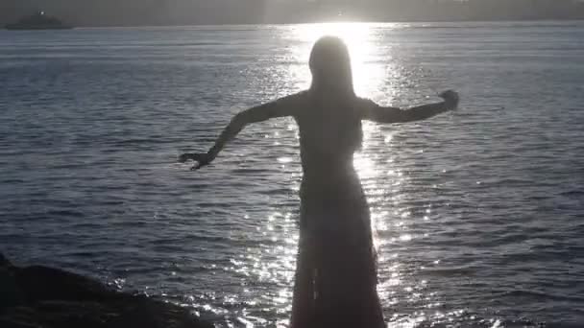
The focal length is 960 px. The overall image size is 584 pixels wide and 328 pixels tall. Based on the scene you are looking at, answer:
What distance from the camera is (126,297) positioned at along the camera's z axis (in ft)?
33.1

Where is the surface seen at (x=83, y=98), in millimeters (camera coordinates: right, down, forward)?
(-9120, -2872, 42094)

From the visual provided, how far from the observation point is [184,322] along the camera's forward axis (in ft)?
30.5

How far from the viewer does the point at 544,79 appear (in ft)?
161

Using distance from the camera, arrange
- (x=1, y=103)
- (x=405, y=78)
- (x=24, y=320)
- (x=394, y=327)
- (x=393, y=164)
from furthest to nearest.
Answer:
(x=405, y=78), (x=1, y=103), (x=393, y=164), (x=394, y=327), (x=24, y=320)

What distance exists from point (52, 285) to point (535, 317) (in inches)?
208

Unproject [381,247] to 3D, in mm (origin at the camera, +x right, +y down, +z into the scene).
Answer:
(1287, 1205, 13820)

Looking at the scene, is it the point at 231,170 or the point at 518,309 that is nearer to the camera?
the point at 518,309

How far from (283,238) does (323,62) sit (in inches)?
317

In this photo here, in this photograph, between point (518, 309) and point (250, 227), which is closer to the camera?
point (518, 309)

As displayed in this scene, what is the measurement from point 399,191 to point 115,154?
8.31m

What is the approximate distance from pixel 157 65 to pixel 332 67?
67539 millimetres

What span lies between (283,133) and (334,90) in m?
20.7

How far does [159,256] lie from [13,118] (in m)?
21.5

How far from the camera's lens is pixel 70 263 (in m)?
13.3

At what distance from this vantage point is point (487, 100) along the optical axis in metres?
37.5

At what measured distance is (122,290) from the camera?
11914mm

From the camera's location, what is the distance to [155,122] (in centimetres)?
3120

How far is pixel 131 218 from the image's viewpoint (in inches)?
629

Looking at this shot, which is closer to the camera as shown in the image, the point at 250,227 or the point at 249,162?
the point at 250,227

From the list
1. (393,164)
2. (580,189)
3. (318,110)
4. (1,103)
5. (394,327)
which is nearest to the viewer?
(318,110)

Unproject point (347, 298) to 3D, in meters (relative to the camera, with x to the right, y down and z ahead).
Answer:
(0.39, 0.95, 6.79)

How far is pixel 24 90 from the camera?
4662 centimetres
